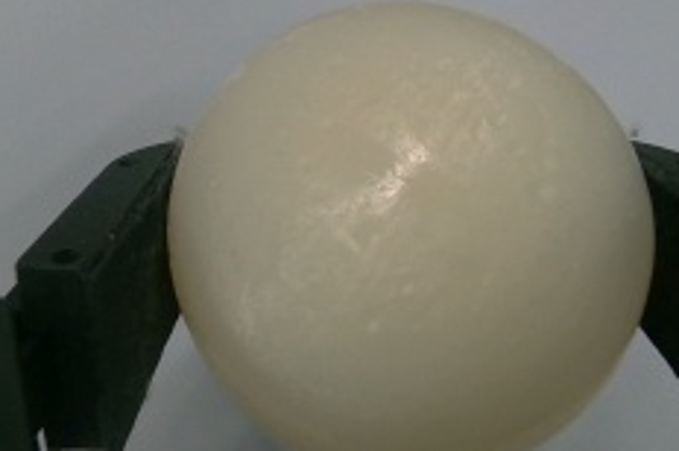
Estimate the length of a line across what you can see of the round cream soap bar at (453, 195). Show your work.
Real size ~ 5.7 cm
Opposite edges: (244, 405), (576, 73)
Size in the image = sqrt((576 - 244)**2 + (405 - 73)**2) = 470 px
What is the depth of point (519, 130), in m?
0.074
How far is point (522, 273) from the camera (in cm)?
6.9
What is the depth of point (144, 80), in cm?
16.9
